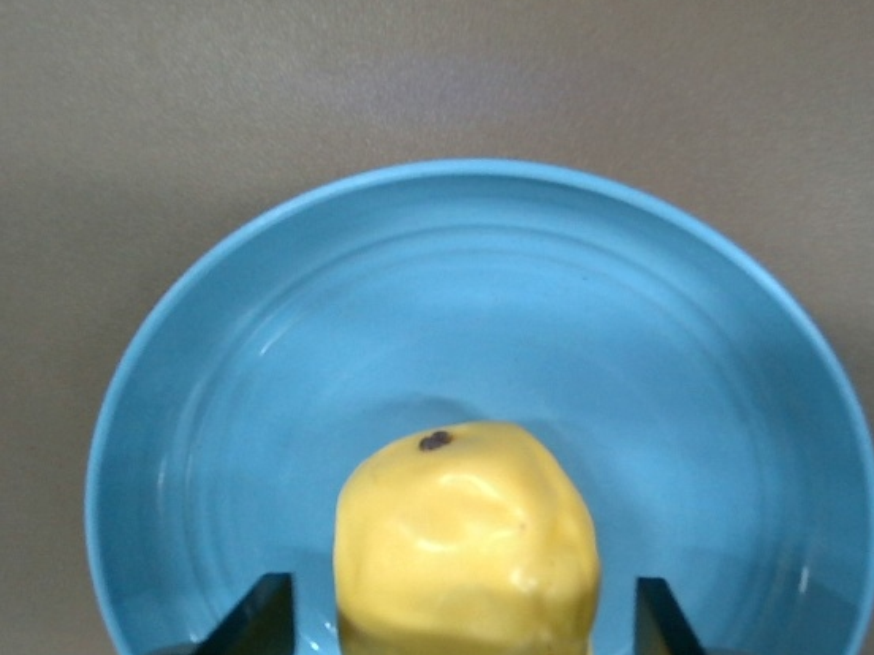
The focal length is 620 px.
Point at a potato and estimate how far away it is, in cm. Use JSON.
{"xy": [467, 584], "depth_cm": 12.7}
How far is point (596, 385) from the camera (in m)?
0.16
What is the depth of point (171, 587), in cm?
16.9
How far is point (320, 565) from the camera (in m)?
0.17
